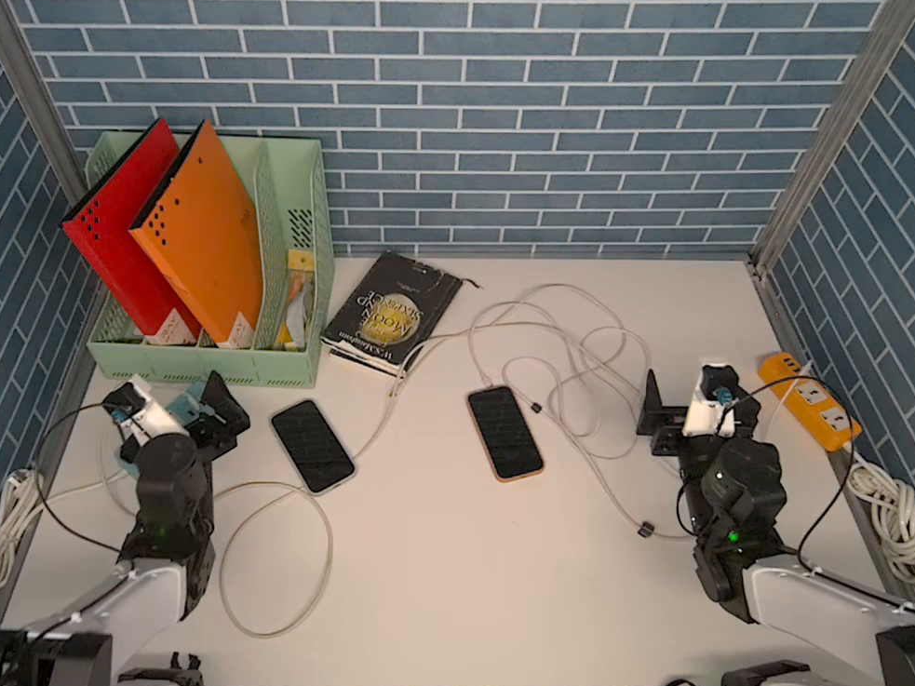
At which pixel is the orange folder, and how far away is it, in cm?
(208, 228), 100.5 cm
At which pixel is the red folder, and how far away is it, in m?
(97, 227), 0.876 m
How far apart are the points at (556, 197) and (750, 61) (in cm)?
34.7
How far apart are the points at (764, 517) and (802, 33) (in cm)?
69.1
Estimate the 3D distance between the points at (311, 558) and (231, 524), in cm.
12.0
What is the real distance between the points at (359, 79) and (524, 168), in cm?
30.4
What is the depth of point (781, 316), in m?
1.220
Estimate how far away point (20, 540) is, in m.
0.925
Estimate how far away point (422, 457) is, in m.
0.976
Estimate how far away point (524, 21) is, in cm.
93.1
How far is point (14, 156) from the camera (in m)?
0.979
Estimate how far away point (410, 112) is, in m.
1.041
